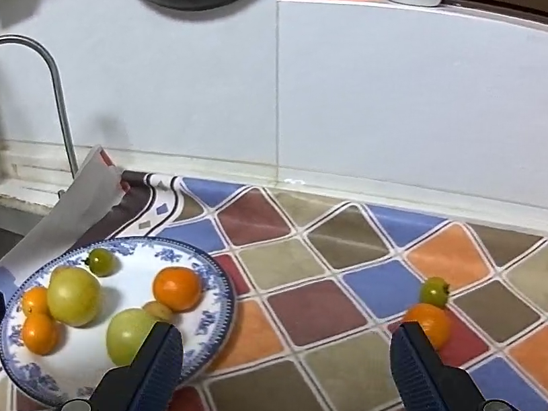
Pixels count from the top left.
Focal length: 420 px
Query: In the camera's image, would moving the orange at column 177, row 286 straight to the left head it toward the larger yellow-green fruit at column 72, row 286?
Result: Yes.
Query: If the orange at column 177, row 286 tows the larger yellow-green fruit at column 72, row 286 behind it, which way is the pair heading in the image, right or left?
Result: Right.
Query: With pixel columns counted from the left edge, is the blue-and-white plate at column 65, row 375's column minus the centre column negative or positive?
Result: Negative.
